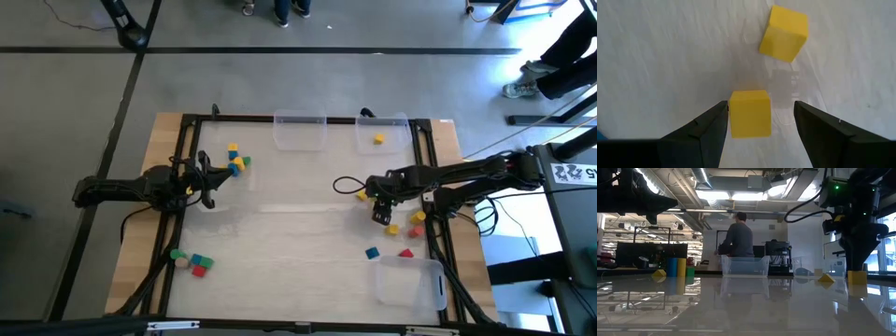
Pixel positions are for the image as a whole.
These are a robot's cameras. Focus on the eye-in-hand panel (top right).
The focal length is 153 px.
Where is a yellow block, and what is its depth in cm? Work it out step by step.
Location: (750, 113)
Edge pixels: (730, 114), (771, 113)
Span in the image = √((771 − 730)² + (114 − 113)²) = 41 px
True span ≈ 2.8 cm
Depth = focal length × true span / span in the image = 153 × 2.8 / 41 = 10.4 cm
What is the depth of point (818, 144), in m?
0.076
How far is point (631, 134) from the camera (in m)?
0.141
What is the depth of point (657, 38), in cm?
12.8
